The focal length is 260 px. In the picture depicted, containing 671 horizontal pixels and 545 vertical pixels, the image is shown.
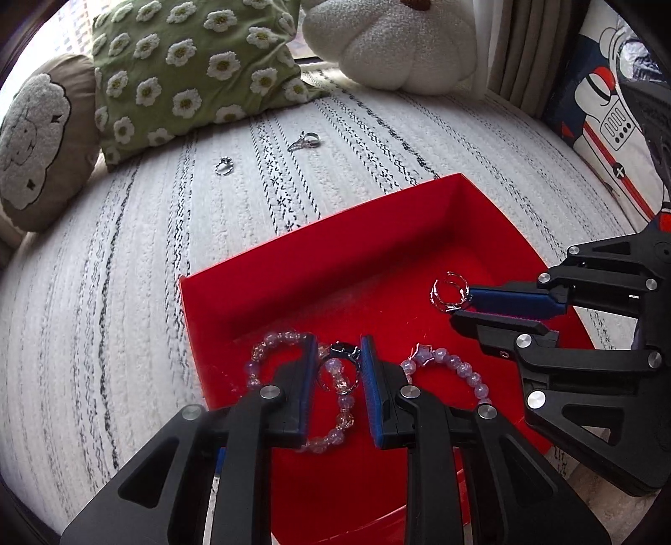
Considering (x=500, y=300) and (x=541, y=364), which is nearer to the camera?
(x=541, y=364)

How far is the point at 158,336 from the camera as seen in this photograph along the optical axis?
0.539ft

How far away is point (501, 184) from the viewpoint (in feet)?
0.792

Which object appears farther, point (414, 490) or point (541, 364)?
point (541, 364)

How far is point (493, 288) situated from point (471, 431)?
83 millimetres

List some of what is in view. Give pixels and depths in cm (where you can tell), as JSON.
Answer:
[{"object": "dark-topped ring", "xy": [342, 351]}, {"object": "red tray", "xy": [336, 260], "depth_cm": 17.2}, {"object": "pale bead bracelet", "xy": [340, 403]}]

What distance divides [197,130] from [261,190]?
22.8cm

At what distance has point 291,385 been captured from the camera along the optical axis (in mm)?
83

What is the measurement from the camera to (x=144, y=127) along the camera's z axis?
0.256m

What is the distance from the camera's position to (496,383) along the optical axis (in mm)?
140

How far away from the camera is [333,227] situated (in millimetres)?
150

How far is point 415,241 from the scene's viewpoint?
19.1 centimetres

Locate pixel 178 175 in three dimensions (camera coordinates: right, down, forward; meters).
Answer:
(-0.194, -0.130, 0.261)

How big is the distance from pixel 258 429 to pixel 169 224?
237mm

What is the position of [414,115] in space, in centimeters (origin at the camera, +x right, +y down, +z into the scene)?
(12.0, -24.1, 31.4)

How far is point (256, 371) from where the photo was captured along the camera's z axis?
147mm

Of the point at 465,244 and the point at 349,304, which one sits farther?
the point at 465,244

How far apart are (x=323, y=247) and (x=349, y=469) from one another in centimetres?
13.7
